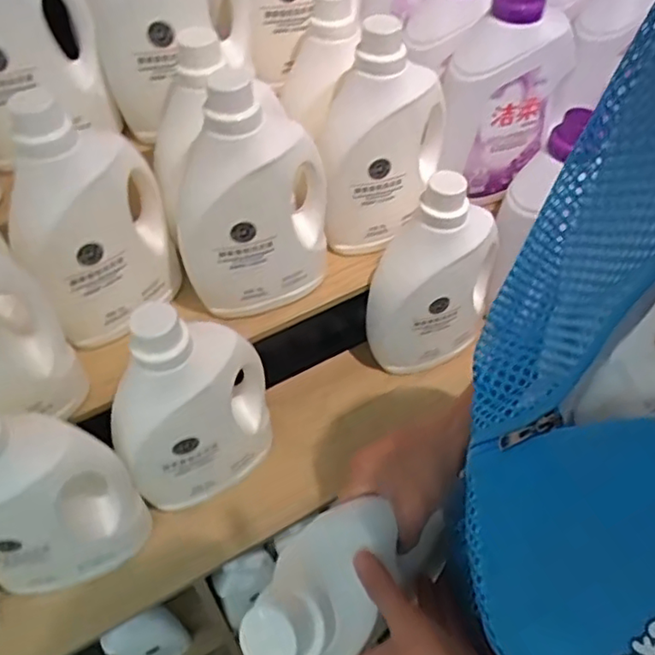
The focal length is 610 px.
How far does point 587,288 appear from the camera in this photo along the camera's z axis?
347mm

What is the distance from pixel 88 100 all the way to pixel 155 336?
15.07 inches

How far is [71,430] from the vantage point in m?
0.63

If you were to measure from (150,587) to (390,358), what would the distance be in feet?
1.44

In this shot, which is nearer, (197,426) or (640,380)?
(640,380)

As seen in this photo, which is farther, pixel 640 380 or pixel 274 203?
pixel 274 203

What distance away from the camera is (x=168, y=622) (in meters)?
0.89

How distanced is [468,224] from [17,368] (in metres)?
0.55

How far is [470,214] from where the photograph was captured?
0.77 meters

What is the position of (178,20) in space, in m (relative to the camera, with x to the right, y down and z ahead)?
(-0.181, -0.372, 0.747)

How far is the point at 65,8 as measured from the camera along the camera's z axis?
2.482 feet

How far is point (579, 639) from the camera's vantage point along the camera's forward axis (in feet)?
0.92

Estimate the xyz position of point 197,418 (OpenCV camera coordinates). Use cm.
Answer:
(-14.2, 10.0, 67.4)

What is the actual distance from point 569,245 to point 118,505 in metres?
0.56

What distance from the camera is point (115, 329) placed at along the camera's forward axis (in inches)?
31.85

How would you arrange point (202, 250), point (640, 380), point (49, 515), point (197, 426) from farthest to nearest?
point (202, 250)
point (197, 426)
point (49, 515)
point (640, 380)

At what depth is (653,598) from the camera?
25.6 cm

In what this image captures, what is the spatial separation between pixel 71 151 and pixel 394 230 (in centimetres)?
45.7

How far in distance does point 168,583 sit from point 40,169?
50.3 centimetres

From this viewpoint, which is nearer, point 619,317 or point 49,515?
point 619,317

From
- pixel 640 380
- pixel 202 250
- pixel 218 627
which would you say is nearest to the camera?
pixel 640 380

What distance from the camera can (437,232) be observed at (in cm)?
77.5

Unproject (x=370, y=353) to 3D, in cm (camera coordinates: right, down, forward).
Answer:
(6.8, 4.1, 96.6)
